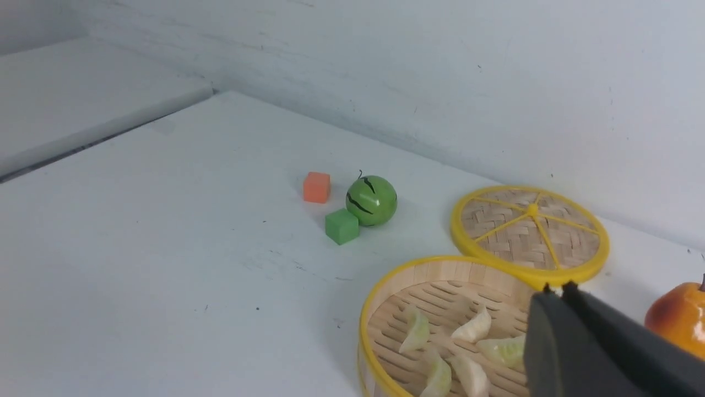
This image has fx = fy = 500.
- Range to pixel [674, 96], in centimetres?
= 67.4
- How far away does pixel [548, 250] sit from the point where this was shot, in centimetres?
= 68.3
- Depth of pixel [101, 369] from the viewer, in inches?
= 21.7
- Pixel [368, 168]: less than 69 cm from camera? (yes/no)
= no
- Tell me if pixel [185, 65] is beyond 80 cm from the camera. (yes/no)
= yes
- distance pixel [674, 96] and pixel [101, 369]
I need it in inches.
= 31.0
